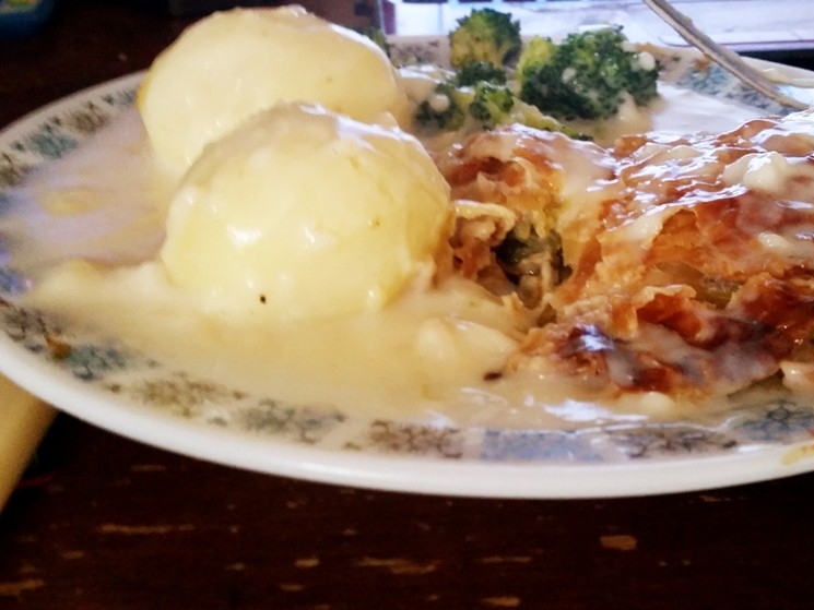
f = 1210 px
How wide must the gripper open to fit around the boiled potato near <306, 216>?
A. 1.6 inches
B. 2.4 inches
B
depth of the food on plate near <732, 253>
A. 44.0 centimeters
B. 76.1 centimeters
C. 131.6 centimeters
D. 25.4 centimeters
D
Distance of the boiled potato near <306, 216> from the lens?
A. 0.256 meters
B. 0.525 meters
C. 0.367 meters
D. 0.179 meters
A
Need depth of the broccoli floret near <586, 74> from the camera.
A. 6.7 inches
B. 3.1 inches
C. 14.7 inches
C
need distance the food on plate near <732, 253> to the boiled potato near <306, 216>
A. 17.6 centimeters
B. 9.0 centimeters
B
